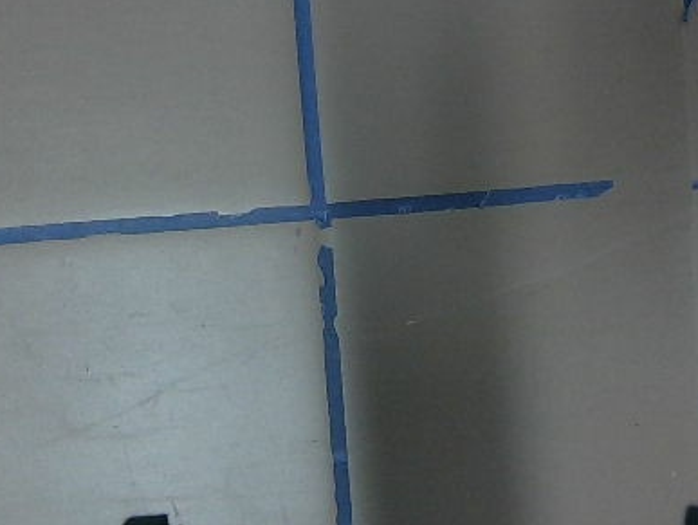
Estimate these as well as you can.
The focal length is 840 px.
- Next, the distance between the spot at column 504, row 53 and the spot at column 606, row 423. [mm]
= 245
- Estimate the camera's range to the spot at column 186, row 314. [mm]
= 520
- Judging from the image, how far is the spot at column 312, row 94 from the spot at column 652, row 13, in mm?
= 218
